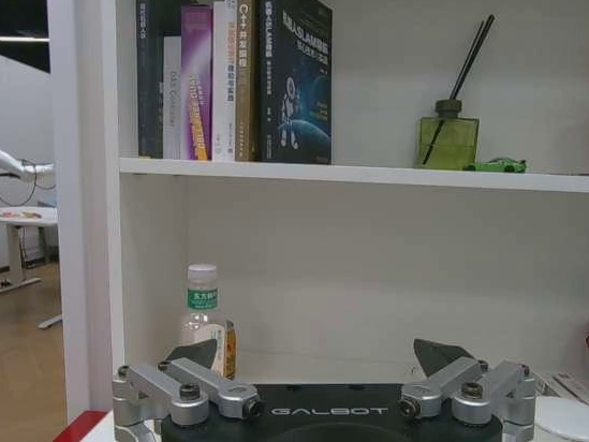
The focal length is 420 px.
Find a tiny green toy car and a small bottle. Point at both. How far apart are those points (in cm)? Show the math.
Tiny green toy car: pixel (501, 163), depth ≈ 56.6 cm
Small bottle: pixel (448, 136), depth ≈ 66.8 cm
Difference in the image plane ≈ 7.2 cm
Depth difference = 66.8 − 56.6 = 10.2 cm
Straight-line distance = √(difference in the image plane² + depth difference²) = √(7.2² + 10.2²) = 12.5 cm
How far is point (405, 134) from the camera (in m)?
0.711
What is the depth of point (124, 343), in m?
0.569
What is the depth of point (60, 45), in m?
0.755
